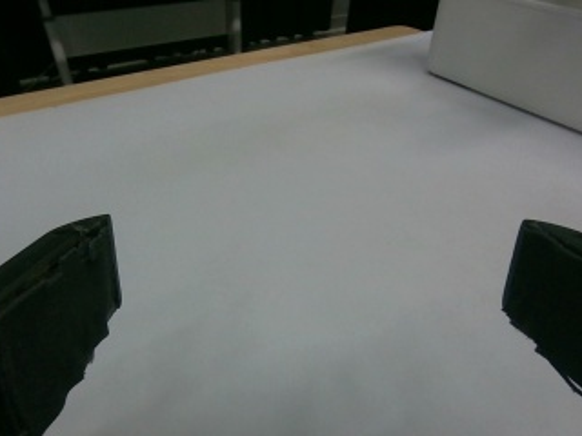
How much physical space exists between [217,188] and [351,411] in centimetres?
17.0

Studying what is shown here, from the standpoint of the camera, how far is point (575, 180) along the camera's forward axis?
1.030 ft

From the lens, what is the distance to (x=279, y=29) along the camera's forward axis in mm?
2484

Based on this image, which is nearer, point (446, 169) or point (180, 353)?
point (180, 353)

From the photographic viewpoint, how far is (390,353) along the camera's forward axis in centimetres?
18.7

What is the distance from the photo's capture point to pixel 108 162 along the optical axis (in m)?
0.293

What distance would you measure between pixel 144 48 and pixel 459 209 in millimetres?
1747

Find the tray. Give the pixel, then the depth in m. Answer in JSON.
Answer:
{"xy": [551, 73], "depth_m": 0.370}

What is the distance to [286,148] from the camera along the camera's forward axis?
0.324 metres

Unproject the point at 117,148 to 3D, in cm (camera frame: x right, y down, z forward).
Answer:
(-13.9, -5.6, 31.0)

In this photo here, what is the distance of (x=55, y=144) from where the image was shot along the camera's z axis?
307 millimetres

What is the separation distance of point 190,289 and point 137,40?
169.9 cm

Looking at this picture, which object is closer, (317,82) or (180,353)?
(180,353)

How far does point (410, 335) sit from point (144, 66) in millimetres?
2179

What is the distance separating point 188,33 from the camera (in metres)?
1.713

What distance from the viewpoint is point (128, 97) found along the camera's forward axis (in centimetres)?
38.2

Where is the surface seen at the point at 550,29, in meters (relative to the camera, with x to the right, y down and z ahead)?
(0.230, -0.167, 0.358)

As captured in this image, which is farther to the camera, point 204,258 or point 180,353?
point 204,258
